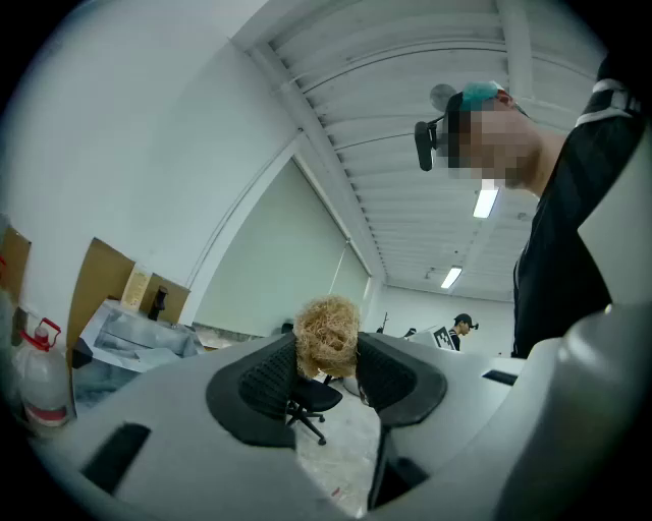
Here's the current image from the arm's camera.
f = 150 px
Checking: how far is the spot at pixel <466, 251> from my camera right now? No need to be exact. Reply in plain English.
The camera is 2.3 meters from the spot at pixel <466, 251>.
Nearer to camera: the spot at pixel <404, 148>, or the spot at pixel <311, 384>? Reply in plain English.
It looks like the spot at pixel <311, 384> is nearer.
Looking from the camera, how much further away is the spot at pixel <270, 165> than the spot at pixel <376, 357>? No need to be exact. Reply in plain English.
I'd say 1.0 meters.
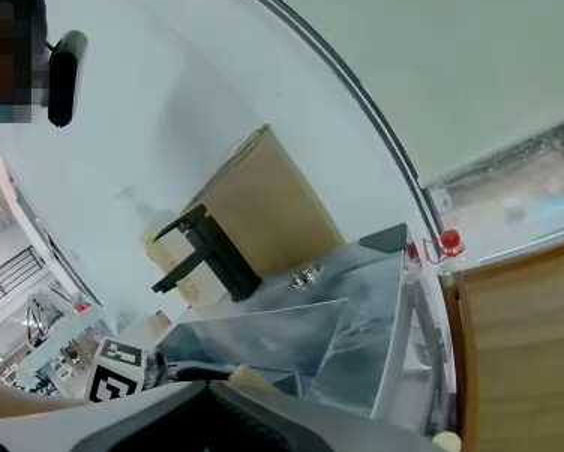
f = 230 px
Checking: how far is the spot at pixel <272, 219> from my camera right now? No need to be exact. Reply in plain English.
The camera is 0.4 meters from the spot at pixel <272, 219>.
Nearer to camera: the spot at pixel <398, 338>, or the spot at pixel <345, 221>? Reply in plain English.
It looks like the spot at pixel <398, 338> is nearer.
